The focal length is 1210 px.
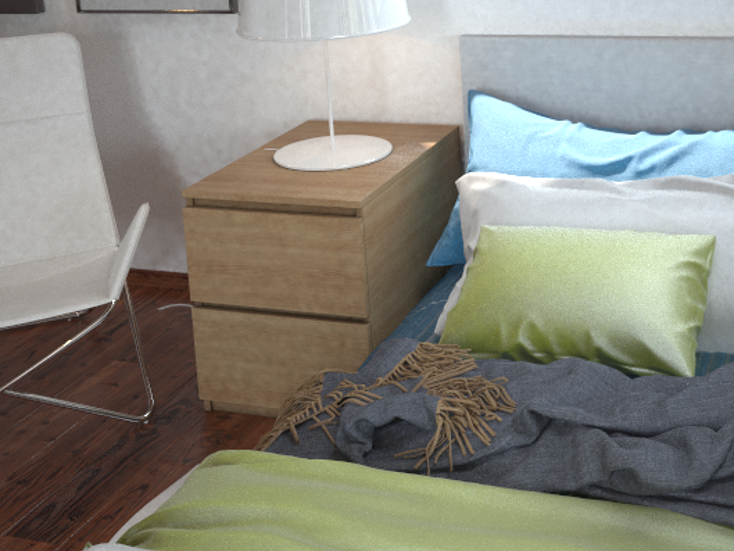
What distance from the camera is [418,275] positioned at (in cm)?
288

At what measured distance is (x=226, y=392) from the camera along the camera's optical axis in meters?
2.85

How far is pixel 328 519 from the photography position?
1.72 meters

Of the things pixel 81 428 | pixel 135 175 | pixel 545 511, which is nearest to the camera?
pixel 545 511

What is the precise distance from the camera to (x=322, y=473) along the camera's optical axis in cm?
185

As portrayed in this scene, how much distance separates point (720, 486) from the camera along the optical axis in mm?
1699

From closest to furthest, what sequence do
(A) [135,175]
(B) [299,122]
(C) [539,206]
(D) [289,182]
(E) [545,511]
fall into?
(E) [545,511] → (C) [539,206] → (D) [289,182] → (B) [299,122] → (A) [135,175]

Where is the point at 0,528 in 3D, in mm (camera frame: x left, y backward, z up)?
(688, -2554, -456)

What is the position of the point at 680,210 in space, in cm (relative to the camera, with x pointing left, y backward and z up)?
(-60, -234, 12)

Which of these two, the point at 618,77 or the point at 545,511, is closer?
the point at 545,511

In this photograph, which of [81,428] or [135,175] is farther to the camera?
[135,175]

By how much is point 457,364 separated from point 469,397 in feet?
0.55

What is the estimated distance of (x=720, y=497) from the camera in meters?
1.67

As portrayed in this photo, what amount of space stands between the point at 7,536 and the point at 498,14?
1.53 m

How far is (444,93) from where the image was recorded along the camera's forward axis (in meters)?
3.07

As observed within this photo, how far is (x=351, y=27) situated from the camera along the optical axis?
2609 mm

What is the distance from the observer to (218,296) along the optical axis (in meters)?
2.77

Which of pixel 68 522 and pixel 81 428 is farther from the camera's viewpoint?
pixel 81 428

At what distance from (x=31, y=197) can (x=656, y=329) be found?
1665 millimetres

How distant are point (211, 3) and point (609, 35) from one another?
1083 millimetres

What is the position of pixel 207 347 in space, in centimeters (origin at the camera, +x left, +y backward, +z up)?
(35, -283, -15)

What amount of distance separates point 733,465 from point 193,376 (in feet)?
5.43

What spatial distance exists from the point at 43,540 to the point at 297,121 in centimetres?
124
